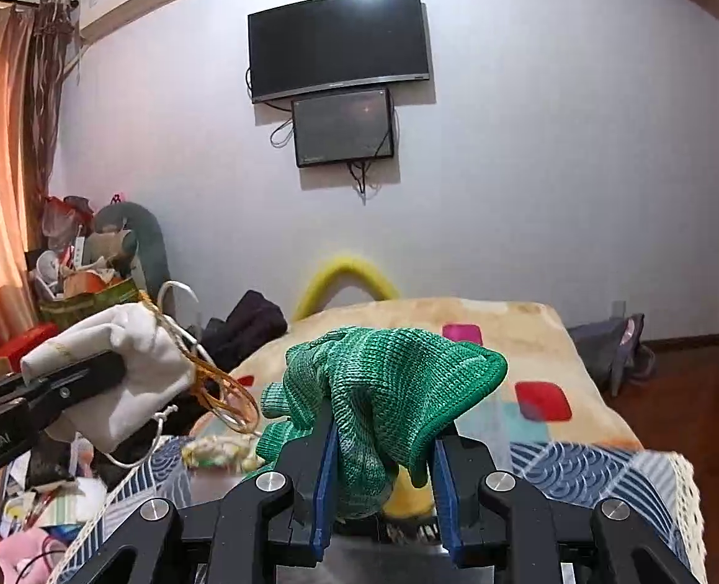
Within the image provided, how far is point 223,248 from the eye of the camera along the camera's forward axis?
1.701m

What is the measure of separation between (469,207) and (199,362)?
1472 millimetres

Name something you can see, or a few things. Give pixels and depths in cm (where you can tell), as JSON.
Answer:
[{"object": "green knit glove", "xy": [391, 395], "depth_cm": 10.2}, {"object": "blue patterned cloth", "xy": [577, 464], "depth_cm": 26.3}, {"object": "patchwork blanket", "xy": [453, 327]}]

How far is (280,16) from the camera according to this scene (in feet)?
4.200

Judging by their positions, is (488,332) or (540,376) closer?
(540,376)

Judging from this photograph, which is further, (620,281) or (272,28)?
(620,281)

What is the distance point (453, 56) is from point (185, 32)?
49.19 inches

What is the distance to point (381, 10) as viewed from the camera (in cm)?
122.8

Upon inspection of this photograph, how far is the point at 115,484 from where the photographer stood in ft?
1.993

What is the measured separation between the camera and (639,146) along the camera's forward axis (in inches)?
50.21

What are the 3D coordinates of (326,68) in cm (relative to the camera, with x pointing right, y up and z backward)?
(-14.0, 88.8, -133.6)

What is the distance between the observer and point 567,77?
1.250 meters

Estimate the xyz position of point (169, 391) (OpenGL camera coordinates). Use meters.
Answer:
(-0.095, -0.047, -0.169)

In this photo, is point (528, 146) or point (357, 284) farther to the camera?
point (357, 284)

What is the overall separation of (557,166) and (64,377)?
5.468 feet

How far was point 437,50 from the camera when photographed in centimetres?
131.3

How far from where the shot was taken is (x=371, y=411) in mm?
105

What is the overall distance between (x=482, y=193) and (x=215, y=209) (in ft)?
3.826
